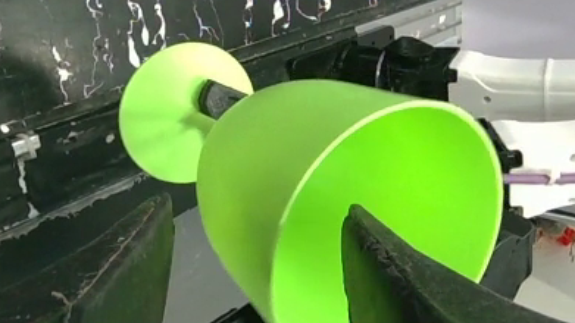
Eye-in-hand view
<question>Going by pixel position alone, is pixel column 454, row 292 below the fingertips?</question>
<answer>Yes.</answer>
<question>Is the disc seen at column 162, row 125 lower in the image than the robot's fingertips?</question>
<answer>No.</answer>
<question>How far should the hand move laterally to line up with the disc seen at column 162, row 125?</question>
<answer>49 mm left.</answer>
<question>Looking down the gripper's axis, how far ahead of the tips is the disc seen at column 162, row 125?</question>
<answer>110 mm.</answer>
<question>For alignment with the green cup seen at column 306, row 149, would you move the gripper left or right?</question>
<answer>Right.</answer>
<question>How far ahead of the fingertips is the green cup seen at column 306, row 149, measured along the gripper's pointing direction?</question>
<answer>11 mm.</answer>
